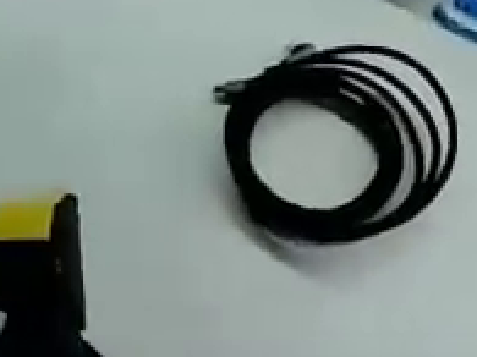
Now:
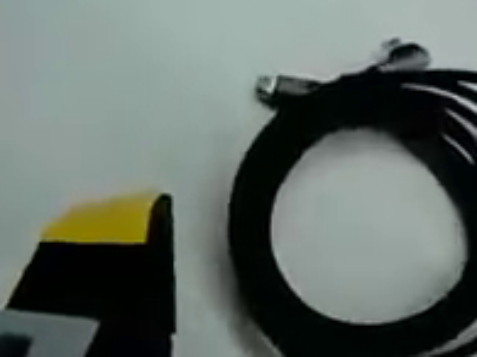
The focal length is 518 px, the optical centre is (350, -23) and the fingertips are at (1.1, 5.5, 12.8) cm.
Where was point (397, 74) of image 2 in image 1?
[300, 61]
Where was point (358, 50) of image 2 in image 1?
[270, 54]
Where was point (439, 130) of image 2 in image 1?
[338, 89]
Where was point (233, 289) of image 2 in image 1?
[243, 209]
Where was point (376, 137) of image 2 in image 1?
[296, 103]
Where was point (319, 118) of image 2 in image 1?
[258, 101]
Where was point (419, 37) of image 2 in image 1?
[306, 38]
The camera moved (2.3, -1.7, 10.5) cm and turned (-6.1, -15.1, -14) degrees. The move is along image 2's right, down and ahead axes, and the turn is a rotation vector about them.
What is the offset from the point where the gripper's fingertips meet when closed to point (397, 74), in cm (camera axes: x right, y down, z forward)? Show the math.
In image 1: (300, 61)
Lens distortion: small
Without the rotation = (300, 61) rotated by (6.1, 15.1, 14) degrees = (424, 8)
Shift in y = 8 − 74 = -66 px
Pixels from centre = 8 − (-23) = 31 px
Depth = (focal length × move down − pixels from centre × move ahead) / shift = (518 × (-1.7) − 31 × 10.5) / (-66) = (-880.6 − 325.5) / (-66) = -1206.1 / (-66) = 18.3 cm
Right of the camera = (x − centre x) × depth / focal length = (397 − 350) × 18.3 / 518 = 1.7 cm
Down from the camera = (y − centre y) × depth / focal length = (74 − (-23)) × 18.3 / 518 = 3.4 cm
Offset = (right, down, depth) − fingertips = (1.7, 3.4, 18.3) − (1.1, 5.5, 12.8) = (0.6, -2.1, 5.5) cm
Between the fingers? no
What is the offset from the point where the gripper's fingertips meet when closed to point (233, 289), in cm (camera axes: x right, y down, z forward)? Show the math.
In image 1: (243, 209)
Lens distortion: too large to triangulate
Estimated depth ≈ 13.4 cm
Right of the camera ≈ -3.5 cm
Down from the camera ≈ 9.5 cm
Offset = (right, down, depth) − fingertips = (-3.5, 9.5, 13.4) − (1.1, 5.5, 12.8) = (-4.6, 4.0, 0.6) cm
Between the fingers? no
